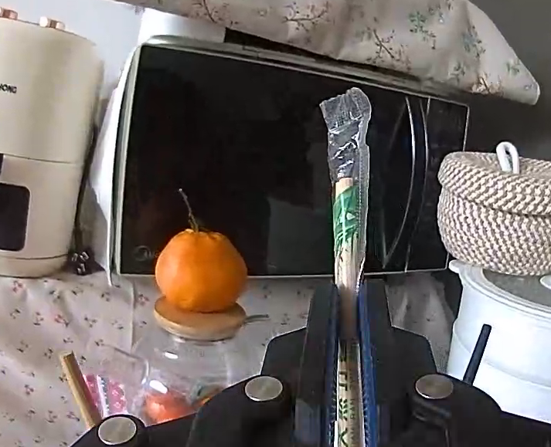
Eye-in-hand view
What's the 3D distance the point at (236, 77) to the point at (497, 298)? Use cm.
34.5 cm
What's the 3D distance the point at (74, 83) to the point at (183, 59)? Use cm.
15.6 cm
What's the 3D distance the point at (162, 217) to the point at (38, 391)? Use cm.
28.9 cm
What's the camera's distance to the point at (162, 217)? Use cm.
50.1 cm
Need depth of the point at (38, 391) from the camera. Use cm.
52.3 cm
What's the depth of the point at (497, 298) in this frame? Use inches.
14.6 in
